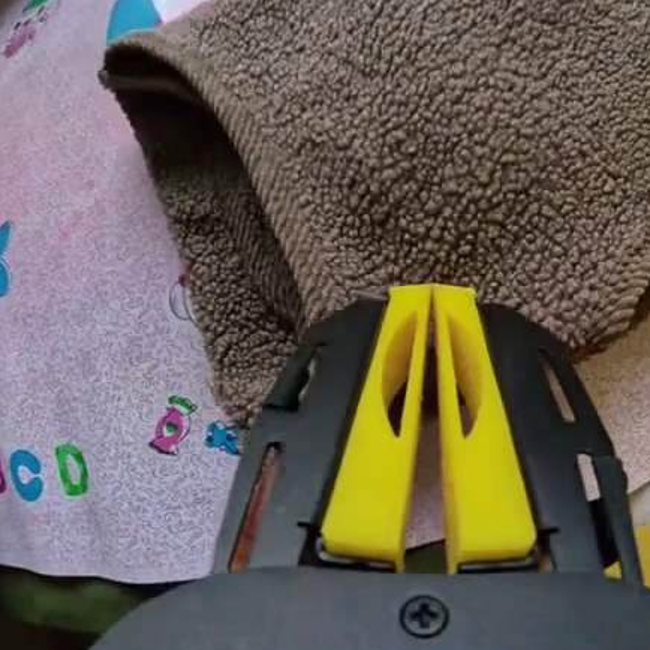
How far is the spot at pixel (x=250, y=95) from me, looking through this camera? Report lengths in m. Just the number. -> 0.245
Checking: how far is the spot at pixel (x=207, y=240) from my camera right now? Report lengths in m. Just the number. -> 0.277
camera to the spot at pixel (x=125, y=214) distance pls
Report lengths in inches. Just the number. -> 12.7
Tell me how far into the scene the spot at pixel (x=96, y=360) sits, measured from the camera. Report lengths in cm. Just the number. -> 31.7
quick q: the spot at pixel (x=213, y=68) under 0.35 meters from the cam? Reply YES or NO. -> YES
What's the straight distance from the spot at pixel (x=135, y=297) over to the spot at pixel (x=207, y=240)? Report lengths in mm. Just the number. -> 83
